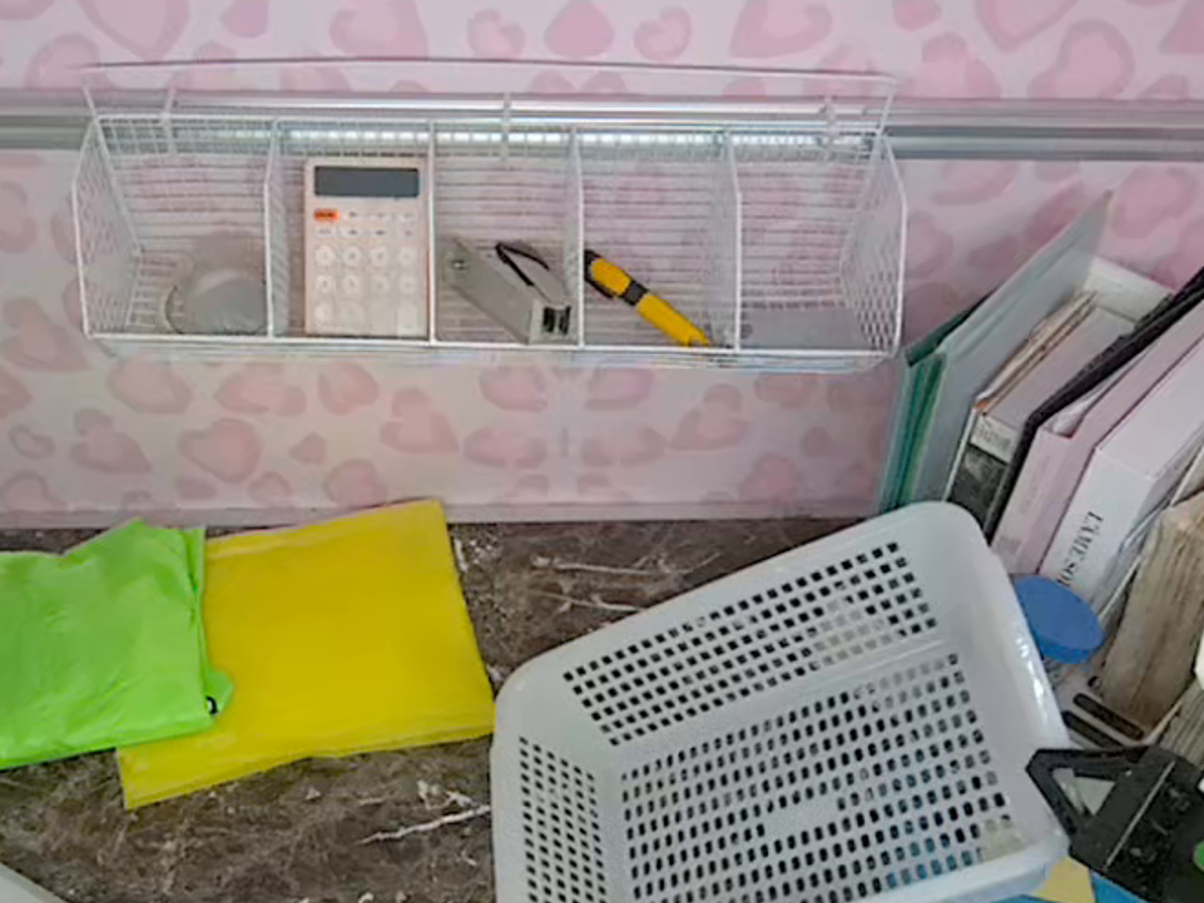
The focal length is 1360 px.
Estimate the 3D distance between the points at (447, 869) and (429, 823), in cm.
4.2
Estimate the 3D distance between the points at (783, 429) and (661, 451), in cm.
10.9
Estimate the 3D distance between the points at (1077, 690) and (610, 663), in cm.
41.5
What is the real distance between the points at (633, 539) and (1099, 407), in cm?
44.8
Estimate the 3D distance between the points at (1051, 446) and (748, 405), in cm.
36.7
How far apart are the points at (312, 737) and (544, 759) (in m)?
0.199
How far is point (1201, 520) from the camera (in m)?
0.951
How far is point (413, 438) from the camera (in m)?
1.211
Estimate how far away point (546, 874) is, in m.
0.900
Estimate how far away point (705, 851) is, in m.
0.929
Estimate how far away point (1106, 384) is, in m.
0.871
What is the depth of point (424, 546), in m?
1.203
